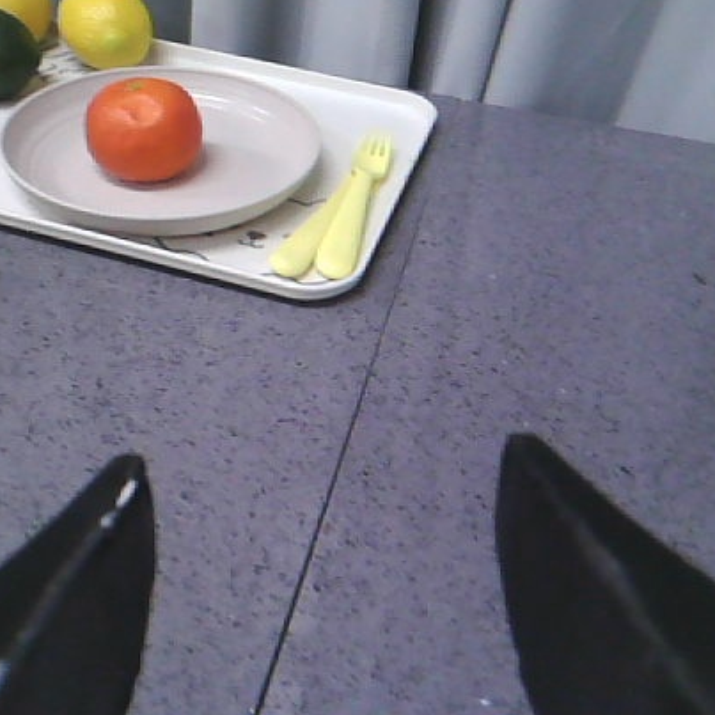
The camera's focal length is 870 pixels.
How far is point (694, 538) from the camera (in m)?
0.361
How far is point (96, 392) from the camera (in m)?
0.401
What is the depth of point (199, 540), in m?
0.341
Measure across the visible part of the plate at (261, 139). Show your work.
Actual size ≈ 19.2 cm
Opposite edges: (2, 151), (320, 151)
Apparent size = 320 − 2 = 318 px
